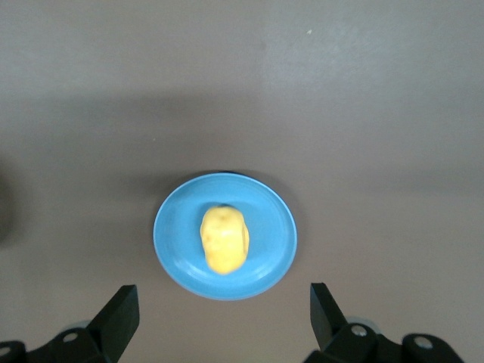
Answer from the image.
wondering how long the yellow potato at pixel <224, 239> is
No need to be exact. -> around 4 in
distance camera the blue plate at pixel <178, 249>
No need to be exact. -> around 17 in
Would a ruler show the yellow potato at pixel <224, 239> as wider than 1 in? -> yes
